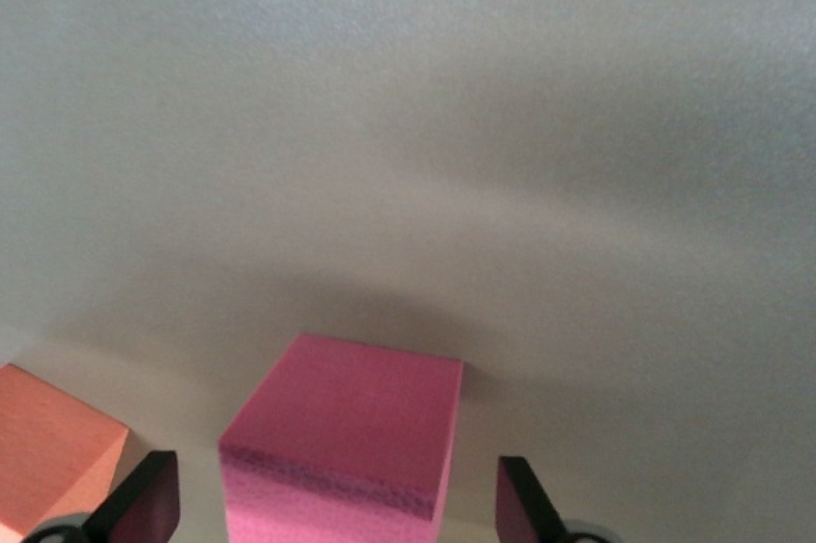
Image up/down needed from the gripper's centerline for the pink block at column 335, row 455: up
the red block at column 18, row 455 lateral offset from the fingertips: left 12.7 cm
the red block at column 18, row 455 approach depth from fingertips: 4.3 cm
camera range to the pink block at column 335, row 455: 14.2 cm
